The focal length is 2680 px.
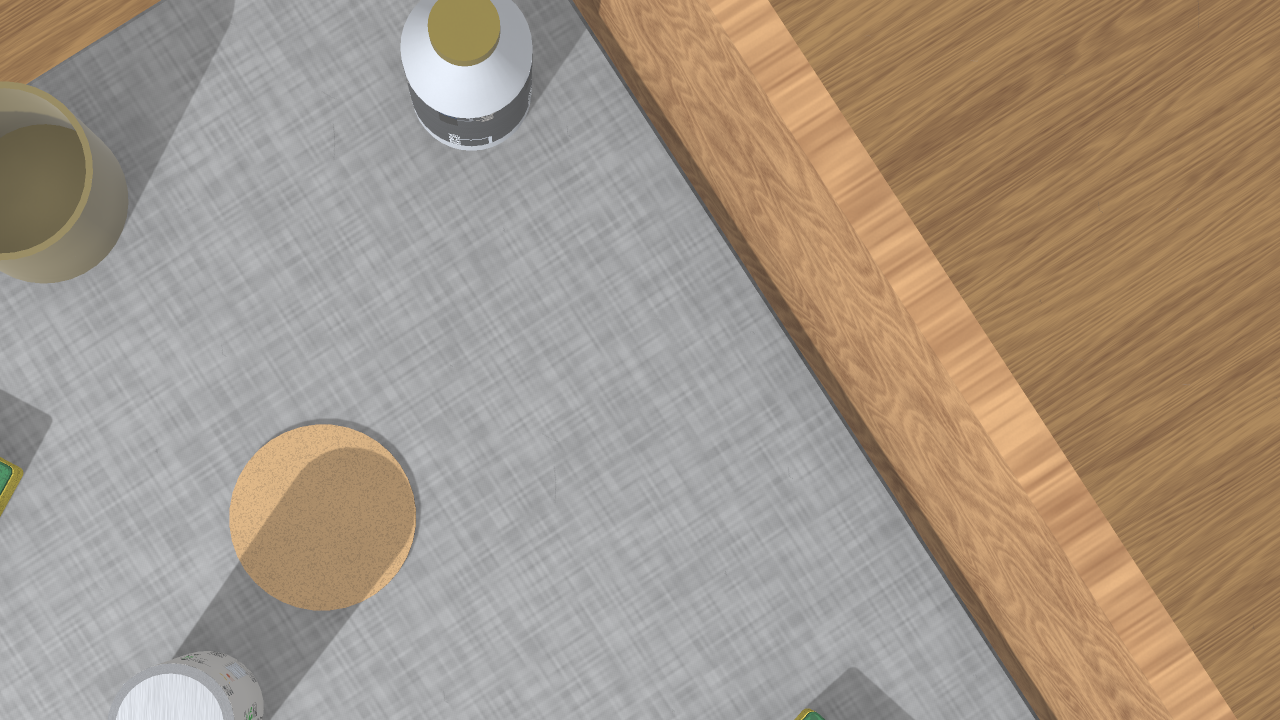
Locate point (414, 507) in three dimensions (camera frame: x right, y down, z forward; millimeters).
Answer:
(-105, 69, 1256)

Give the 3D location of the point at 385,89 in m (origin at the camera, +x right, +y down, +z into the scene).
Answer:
(-0.121, -0.128, 1.273)

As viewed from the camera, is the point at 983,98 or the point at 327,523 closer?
the point at 327,523

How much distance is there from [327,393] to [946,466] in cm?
30.5

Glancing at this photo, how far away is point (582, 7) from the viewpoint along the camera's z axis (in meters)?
1.33

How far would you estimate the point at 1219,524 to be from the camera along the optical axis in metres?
1.97

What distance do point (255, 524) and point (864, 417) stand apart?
0.29 m

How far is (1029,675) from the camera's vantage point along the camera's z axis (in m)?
1.27

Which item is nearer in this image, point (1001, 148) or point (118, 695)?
point (118, 695)

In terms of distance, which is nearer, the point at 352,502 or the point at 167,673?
the point at 167,673

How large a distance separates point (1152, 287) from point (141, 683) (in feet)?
3.48

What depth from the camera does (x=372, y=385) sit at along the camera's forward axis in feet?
4.14

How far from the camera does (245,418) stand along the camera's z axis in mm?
1259

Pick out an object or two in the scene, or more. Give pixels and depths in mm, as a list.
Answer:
- coaster [322,517]: 1254 mm

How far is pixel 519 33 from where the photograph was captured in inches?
45.32

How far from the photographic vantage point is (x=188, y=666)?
1.12 meters

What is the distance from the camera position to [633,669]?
4.132 ft

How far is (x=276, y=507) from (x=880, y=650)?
291mm
